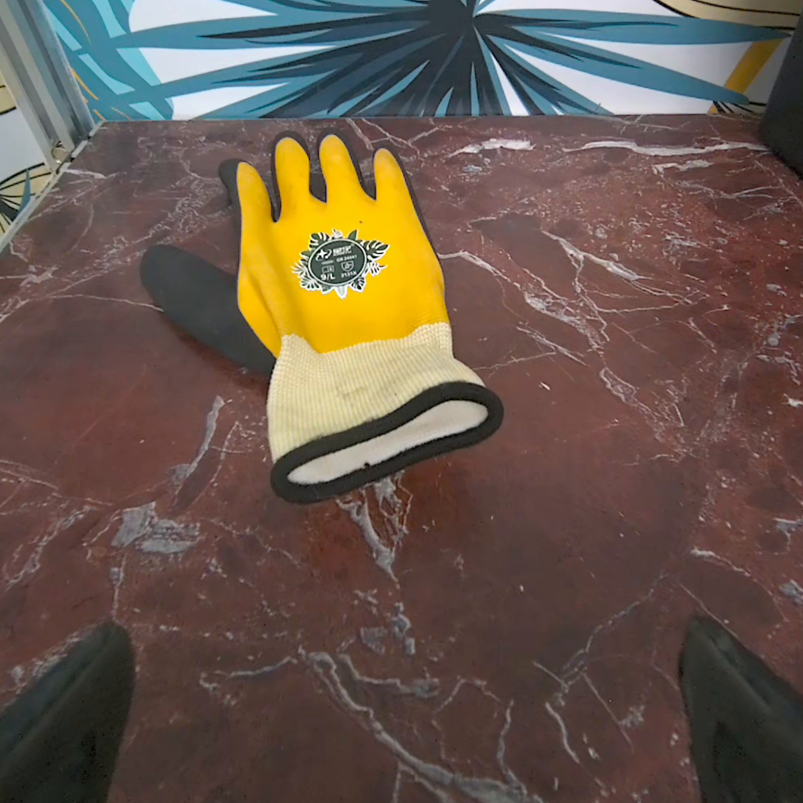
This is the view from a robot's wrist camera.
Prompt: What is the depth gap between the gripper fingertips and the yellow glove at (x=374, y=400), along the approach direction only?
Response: Approximately 10.2 centimetres

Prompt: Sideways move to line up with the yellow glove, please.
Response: 1.0 centimetres left

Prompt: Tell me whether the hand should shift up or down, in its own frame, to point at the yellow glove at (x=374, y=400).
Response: Down

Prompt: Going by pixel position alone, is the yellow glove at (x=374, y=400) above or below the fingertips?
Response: Above

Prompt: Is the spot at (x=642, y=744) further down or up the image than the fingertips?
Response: Down

